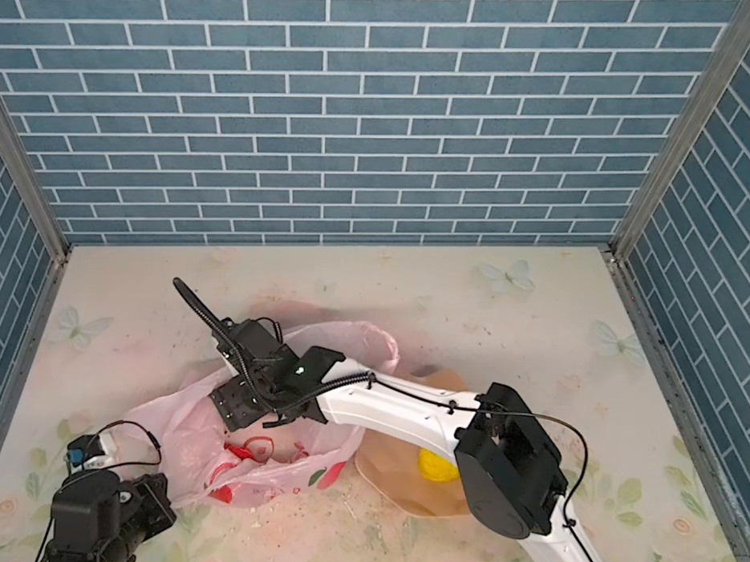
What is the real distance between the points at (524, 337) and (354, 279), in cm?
34.1
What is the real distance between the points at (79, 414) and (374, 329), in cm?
53.8
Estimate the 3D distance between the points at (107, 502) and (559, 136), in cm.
94.9
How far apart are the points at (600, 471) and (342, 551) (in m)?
0.426
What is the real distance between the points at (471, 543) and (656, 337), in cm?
60.3
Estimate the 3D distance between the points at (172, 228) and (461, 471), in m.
0.883
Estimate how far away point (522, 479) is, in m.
0.567
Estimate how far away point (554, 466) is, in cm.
59.6
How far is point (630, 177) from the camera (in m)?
1.142
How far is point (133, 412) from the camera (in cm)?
80.2
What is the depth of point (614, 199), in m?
1.191
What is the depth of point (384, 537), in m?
0.862
